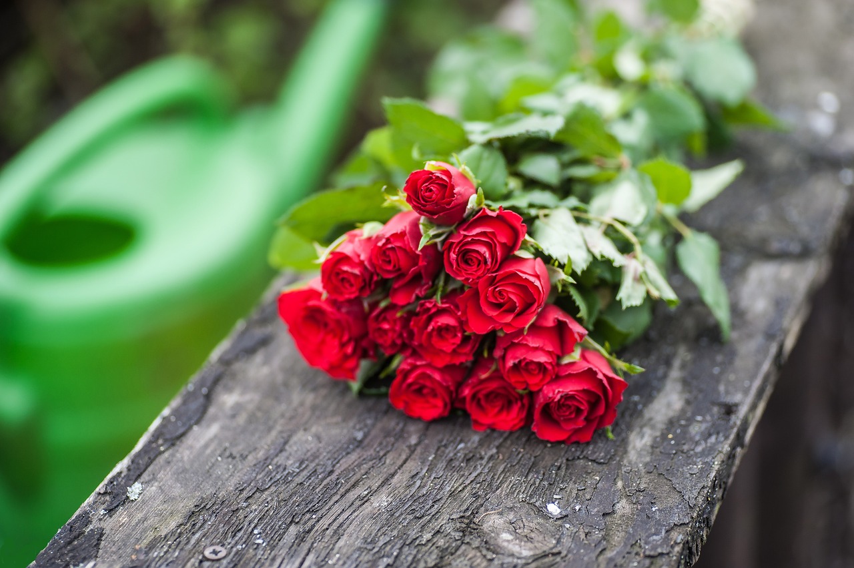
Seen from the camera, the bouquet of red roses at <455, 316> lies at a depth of 20.2in.
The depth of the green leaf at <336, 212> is 21.7in.
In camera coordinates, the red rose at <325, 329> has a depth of 21.3in.
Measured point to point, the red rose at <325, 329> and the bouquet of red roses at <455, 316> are 2.8in apart.
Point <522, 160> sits 23.3in from the camera.
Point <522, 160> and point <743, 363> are 6.2in apart.
